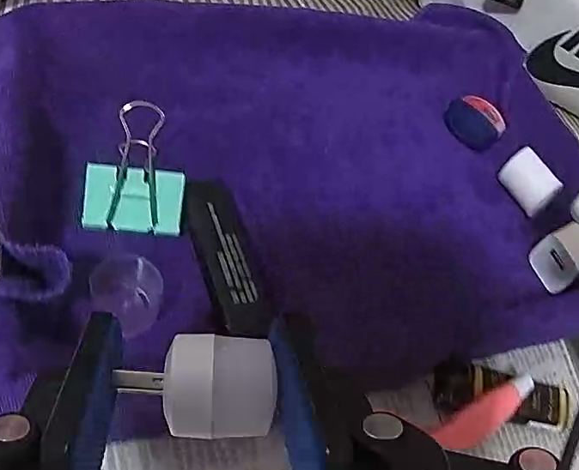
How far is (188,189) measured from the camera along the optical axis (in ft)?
0.731

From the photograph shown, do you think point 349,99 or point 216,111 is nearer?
point 216,111

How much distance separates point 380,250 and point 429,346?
5.3 centimetres

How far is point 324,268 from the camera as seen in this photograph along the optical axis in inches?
9.24

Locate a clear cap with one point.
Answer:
(125, 285)

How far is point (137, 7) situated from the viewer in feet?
0.838

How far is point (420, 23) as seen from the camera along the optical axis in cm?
33.1

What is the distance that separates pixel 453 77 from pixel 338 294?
0.201 m

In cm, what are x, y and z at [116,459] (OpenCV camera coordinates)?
(-5.8, 8.1, 16.8)

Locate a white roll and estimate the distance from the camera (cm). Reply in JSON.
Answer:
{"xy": [529, 181], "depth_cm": 28.6}

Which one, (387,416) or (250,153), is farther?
(250,153)

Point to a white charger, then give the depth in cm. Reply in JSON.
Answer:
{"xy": [557, 259], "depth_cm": 26.1}

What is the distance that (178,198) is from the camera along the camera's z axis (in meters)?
0.216

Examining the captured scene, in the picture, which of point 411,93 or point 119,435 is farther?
point 411,93

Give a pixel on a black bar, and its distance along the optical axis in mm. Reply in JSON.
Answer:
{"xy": [228, 266], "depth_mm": 207}

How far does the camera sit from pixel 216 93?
0.912 ft

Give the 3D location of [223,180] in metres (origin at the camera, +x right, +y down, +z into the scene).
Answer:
(-0.031, -0.025, 0.245)

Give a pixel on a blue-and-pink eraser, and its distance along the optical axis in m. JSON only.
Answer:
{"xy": [474, 119], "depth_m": 0.310}

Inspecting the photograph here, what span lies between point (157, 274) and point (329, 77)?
173 mm

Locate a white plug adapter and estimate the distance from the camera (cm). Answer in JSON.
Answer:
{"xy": [218, 387], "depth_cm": 10.6}

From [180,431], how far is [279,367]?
2.5 cm

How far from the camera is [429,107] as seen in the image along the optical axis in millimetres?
331

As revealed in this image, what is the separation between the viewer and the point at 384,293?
23.7 cm
